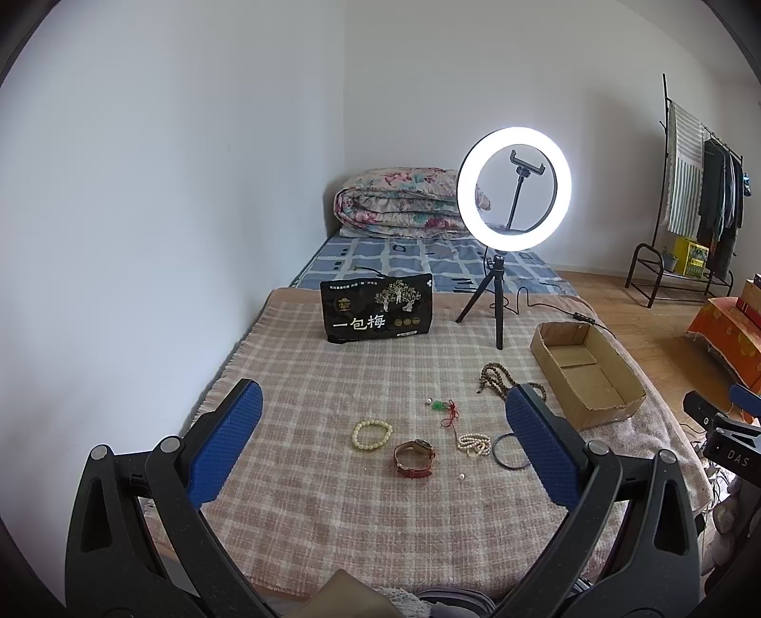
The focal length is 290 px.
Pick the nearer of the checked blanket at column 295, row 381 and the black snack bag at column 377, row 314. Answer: the checked blanket
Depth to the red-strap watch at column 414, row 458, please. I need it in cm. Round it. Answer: about 39 cm
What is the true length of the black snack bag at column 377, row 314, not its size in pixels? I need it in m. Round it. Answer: about 0.24 m
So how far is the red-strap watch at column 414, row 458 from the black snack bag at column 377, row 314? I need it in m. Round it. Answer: about 0.32 m
